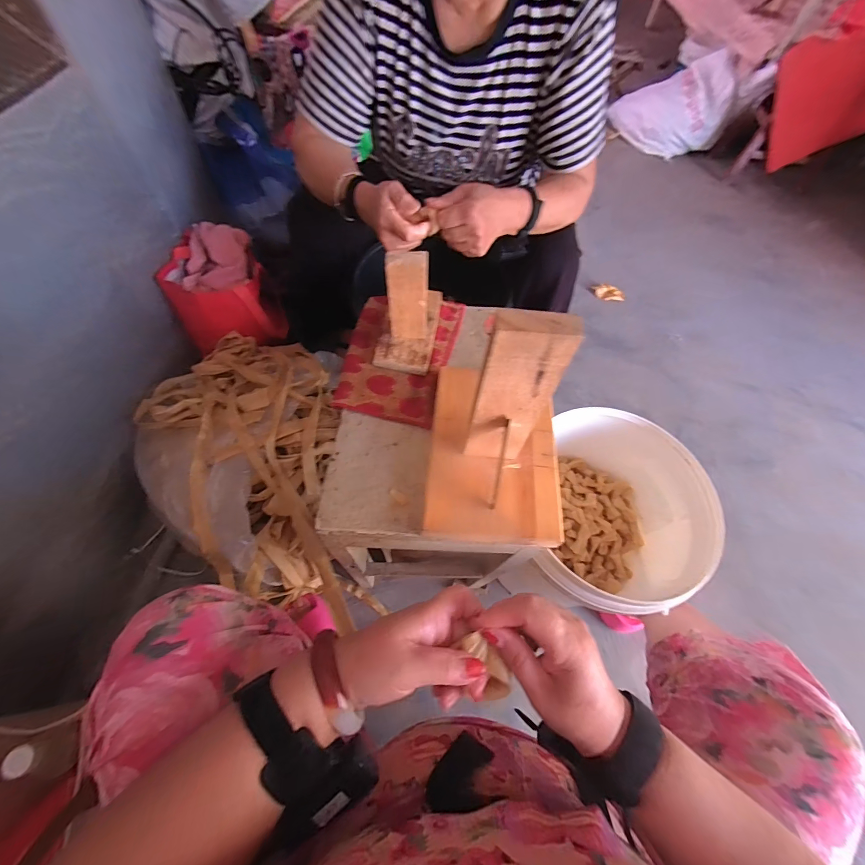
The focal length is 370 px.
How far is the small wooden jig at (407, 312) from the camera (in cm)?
45.3
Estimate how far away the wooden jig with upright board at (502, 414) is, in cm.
33.2
